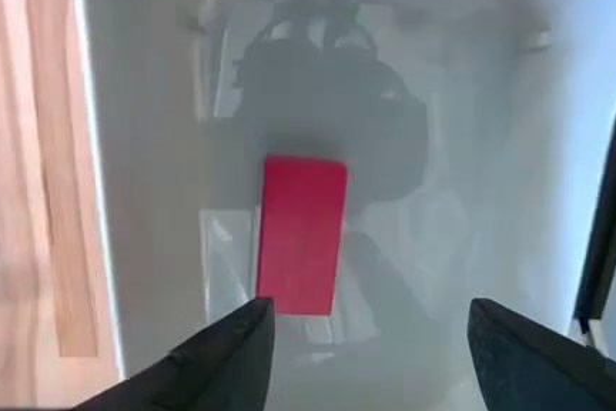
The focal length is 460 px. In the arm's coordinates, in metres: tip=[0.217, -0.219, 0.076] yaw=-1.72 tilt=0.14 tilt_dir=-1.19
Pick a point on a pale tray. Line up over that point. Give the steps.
Pale tray: pixel (451, 166)
Spot straight below the gripper: (342, 239)
Offset right in the image ≈ 0.048 m
Offset up in the image ≈ 0.026 m
Image right, in the arm's axes = (cos(yaw), sin(yaw)) = (cos(-1.72), sin(-1.72)) = (-0.149, -0.989)
Image up, in the arm's axes = (-sin(yaw), cos(yaw)) = (0.989, -0.149)
Move = offset right · image right + offset up · image up = 0.048 · (-0.149, -0.989) + 0.026 · (0.989, -0.149) = (0.019, -0.051) m
New position = tip + move = (0.217, -0.219) + (0.019, -0.051) = (0.236, -0.270) m
Length of the move = √(0.019² + (-0.051)²) = 0.054 m
Already lined up (within 0.02 m)? 0.054 ≥ 0.02, so no
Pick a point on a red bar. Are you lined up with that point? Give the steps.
Red bar: pixel (301, 236)
Spot straight below the gripper: (342, 239)
Offset right in the image ≈ -0.016 m
Offset up in the image ≈ 0.003 m
Image right, in the arm's axes = (cos(yaw), sin(yaw)) = (cos(-1.72), sin(-1.72)) = (-0.149, -0.989)
Image up, in the arm's axes = (-sin(yaw), cos(yaw)) = (0.989, -0.149)
Move = offset right · image right + offset up · image up = -0.016 · (-0.149, -0.989) + 0.003 · (0.989, -0.149) = (0.005, 0.015) m
New position = tip + move = (0.217, -0.219) + (0.005, 0.015) = (0.222, -0.204) m
Length of the move = √(0.005² + 0.015²) = 0.016 m
Lined up (within 0.02 m)? 0.016 < 0.02, so yes
